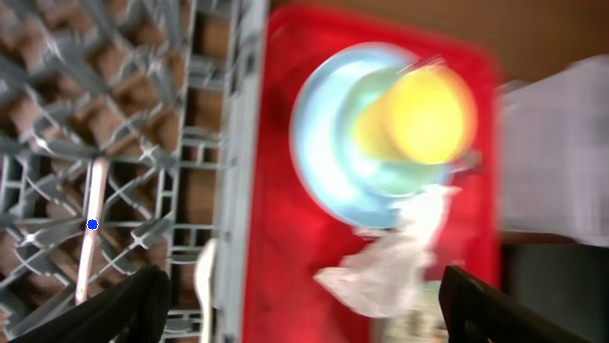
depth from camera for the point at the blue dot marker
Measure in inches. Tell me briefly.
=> The camera is 8.5in from the point at the blue dot marker.
